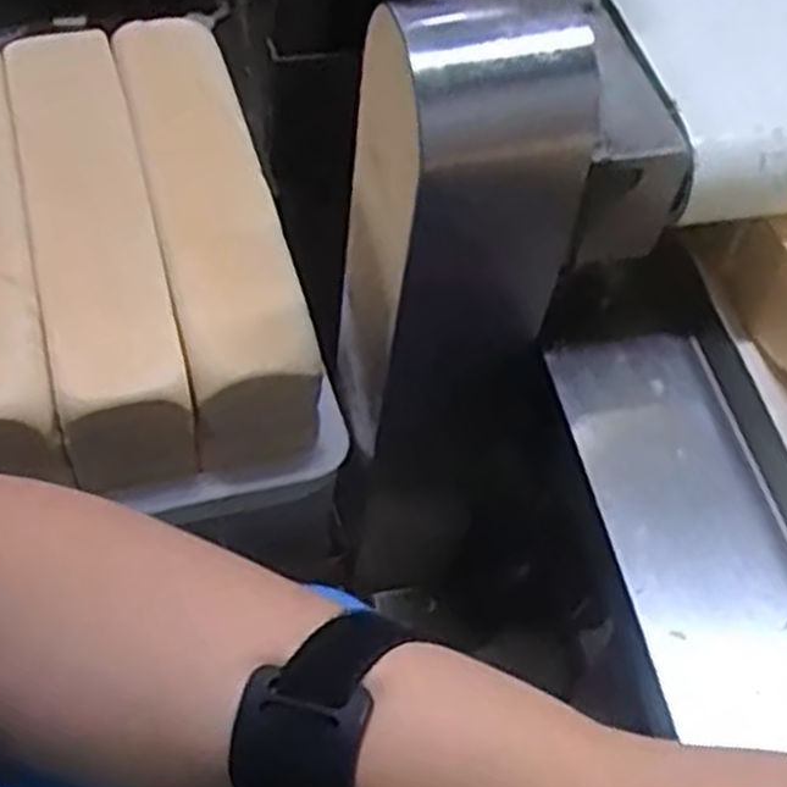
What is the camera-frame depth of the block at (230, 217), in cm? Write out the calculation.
Edge pixels: (177, 18), (271, 462)
Real size parallel to the image plane: about 31.7 cm
Apparent size = sqrt((271 - 177)^2 + (462 - 18)^2) = 454 px
Focal length: about 960 px
Depth = focal length * real size / apparent size = 960 * 31.7 / 454 = 67.0 cm
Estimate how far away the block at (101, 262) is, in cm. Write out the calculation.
Edge pixels: (49, 35), (136, 486)
Real size parallel to the image plane: about 31.8 cm
Apparent size = sqrt((136 - 49)^2 + (486 - 35)^2) = 459 px
Depth = focal length * real size / apparent size = 960 * 31.8 / 459 = 66.5 cm
